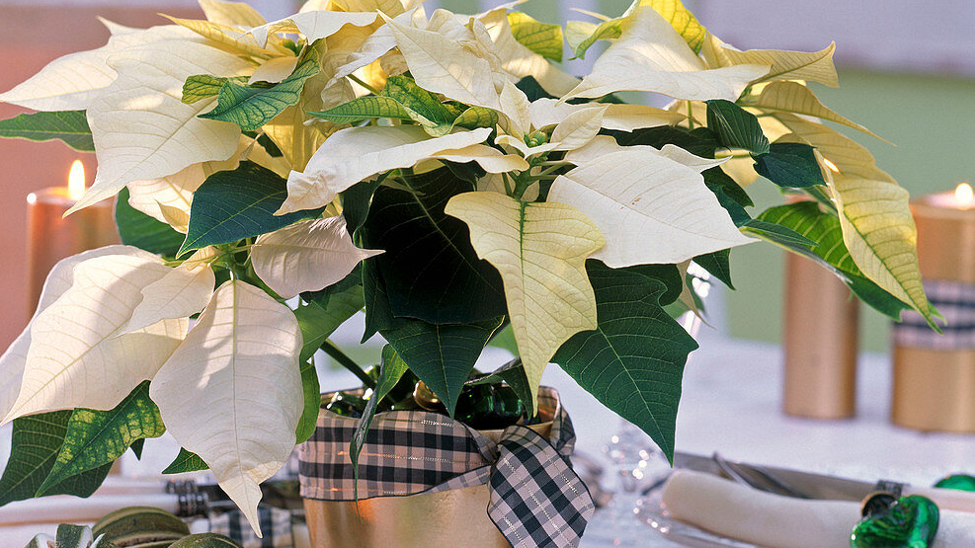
Q: Camera distance of the gold pillar candle at x=818, y=343 (mm)?
A: 1673 mm.
Q: Between the gold pillar candle at x=818, y=343 and the checkered ribbon bow at x=463, y=462, what's the distance (mm)?
A: 726 mm.
Q: How far does the camera sit from the checkered ribbon bow at x=463, y=462 (mm)?
A: 1022 mm.
Q: Q: distance between the surface at x=72, y=97 and the surface at x=583, y=360 (mm)?
A: 303 mm.
